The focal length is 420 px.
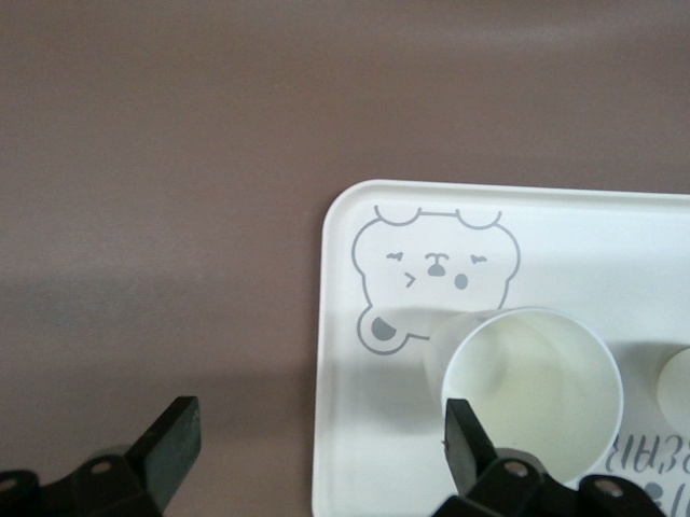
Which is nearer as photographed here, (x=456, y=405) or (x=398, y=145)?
(x=456, y=405)

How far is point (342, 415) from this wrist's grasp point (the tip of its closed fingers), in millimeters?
91

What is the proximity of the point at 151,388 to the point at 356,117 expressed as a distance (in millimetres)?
208

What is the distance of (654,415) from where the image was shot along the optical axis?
259 mm

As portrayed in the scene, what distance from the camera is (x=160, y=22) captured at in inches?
10.18

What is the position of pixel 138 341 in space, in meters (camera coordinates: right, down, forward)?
(-0.128, 0.048, 0.253)

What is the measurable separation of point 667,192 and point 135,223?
33.5cm

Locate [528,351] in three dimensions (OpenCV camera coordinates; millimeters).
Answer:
(111, 55, 256)

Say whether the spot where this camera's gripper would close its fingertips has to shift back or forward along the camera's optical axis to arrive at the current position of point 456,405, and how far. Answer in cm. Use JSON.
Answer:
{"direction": "back", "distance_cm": 2.4}

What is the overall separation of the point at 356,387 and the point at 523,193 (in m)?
0.156

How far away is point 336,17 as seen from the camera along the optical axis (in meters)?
0.261

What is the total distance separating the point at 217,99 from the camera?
0.258 m

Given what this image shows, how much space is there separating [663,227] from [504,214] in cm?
10.3

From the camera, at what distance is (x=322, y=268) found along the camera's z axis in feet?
0.809

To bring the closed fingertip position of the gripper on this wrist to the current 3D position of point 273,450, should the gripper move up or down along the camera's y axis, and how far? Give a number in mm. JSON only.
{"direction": "down", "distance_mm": 52}

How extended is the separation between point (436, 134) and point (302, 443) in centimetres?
20.8

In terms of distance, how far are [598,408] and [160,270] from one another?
245 millimetres

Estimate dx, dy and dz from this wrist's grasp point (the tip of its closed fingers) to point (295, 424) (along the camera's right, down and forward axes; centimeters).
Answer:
(-2.2, 3.6, 8.9)

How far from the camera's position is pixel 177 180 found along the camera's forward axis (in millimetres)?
256

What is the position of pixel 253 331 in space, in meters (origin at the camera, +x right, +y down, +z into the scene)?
(-0.058, 0.041, 0.255)

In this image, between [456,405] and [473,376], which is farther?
[473,376]

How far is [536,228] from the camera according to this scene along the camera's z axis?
258 millimetres

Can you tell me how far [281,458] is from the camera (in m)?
0.253

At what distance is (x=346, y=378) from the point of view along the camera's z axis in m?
0.252

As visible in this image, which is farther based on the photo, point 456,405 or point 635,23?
point 635,23
